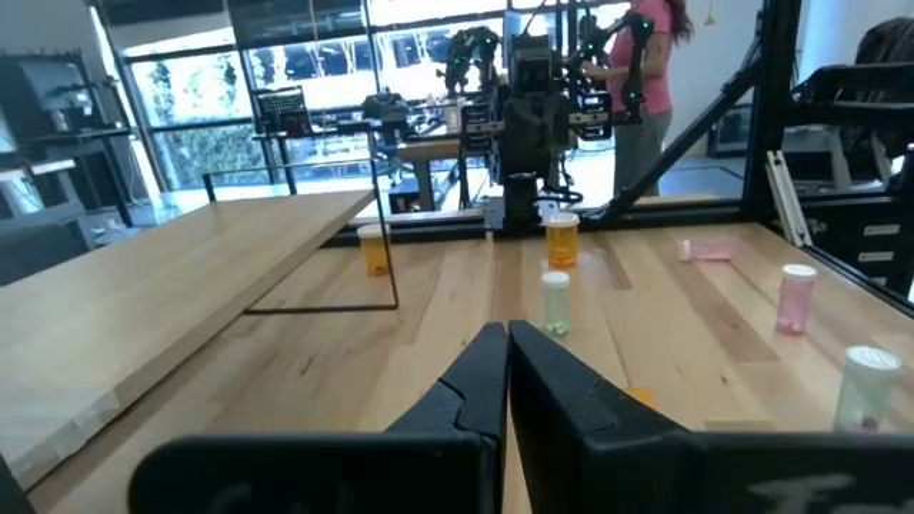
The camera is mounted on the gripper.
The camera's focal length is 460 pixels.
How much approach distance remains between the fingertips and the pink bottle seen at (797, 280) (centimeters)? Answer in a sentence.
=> The fingertips would draw level with the pink bottle seen at (797, 280) after a forward move of 28.3 centimeters.
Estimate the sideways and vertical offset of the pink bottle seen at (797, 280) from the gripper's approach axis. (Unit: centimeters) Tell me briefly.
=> It's 28.8 centimeters right and 10.0 centimeters down.
